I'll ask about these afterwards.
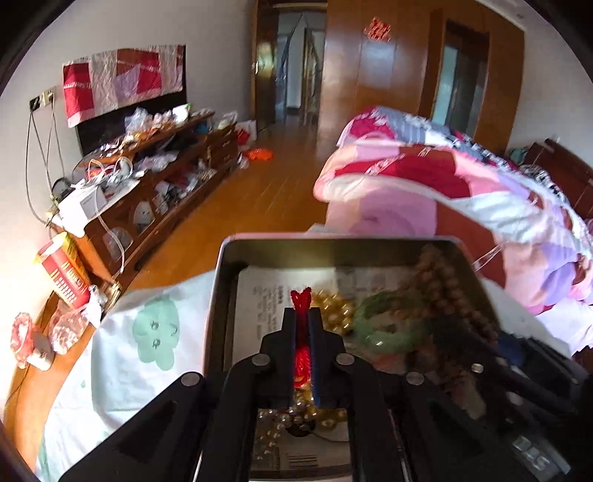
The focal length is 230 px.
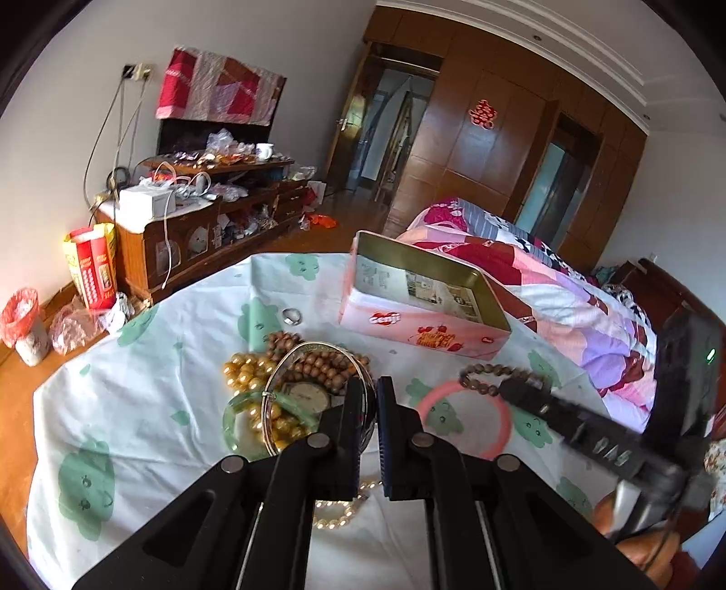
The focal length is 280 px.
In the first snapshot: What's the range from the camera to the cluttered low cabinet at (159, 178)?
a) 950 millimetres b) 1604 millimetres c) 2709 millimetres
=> a) 950 millimetres
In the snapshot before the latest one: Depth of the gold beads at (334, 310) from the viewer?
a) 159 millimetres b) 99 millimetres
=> a) 159 millimetres
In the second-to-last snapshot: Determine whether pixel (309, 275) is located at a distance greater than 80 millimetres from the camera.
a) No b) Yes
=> b) Yes
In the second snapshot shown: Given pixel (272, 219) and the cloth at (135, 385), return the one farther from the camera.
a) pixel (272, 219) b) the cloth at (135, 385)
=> a) pixel (272, 219)
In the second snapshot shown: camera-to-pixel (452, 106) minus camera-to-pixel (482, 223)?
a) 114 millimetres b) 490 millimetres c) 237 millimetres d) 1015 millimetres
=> d) 1015 millimetres
